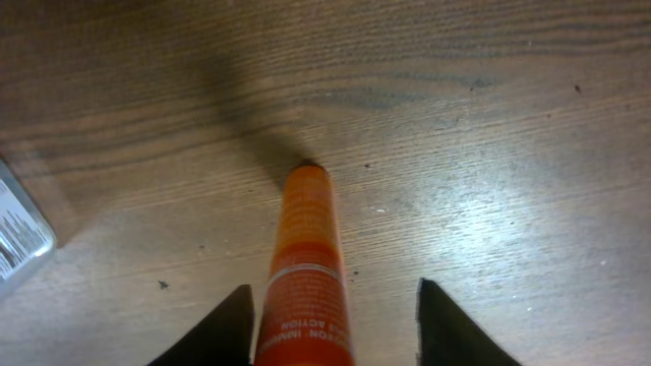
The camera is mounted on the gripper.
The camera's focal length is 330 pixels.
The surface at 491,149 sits 18.1 cm from the camera.
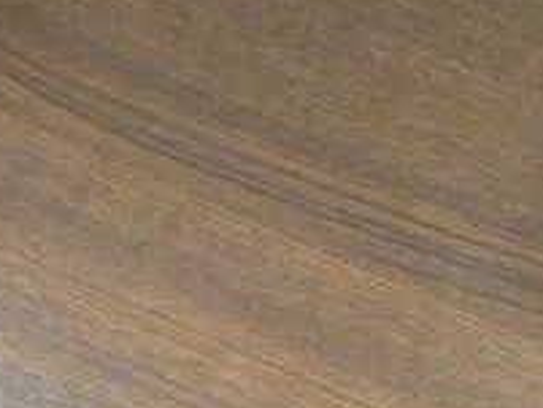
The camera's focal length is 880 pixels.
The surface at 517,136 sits 39.1 cm from the camera.
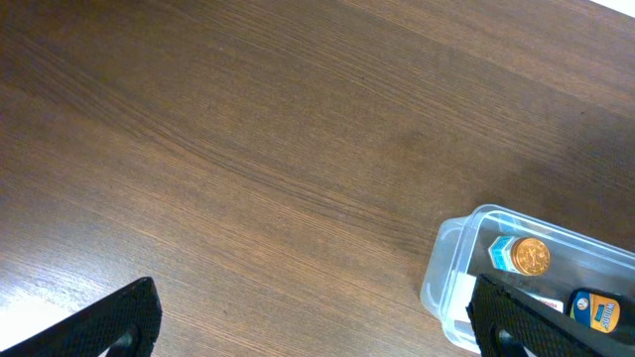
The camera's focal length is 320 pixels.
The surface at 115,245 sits 37.7 cm from the camera.
